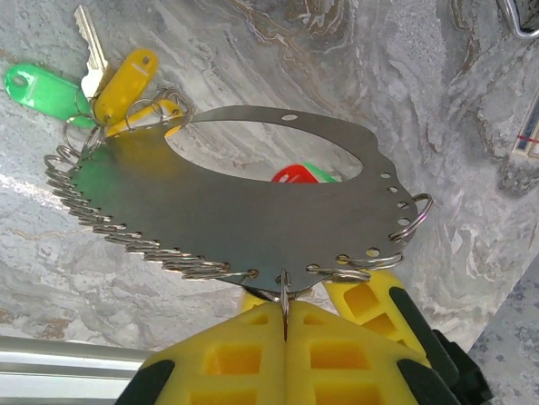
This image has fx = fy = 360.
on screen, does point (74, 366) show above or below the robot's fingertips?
below
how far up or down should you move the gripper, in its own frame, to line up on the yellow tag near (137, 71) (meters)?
0.045m up
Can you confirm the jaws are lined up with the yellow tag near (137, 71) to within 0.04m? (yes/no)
no
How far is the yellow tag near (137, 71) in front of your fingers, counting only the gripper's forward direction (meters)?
0.134m
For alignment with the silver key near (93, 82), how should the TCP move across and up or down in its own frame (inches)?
4.1in to the left and 1.6in up
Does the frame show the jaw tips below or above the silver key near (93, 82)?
below
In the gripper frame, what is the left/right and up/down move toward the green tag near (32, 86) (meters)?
0.129m to the left and 0.040m up
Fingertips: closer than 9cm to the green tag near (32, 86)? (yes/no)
no
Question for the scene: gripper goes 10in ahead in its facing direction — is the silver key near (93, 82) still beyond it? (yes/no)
no
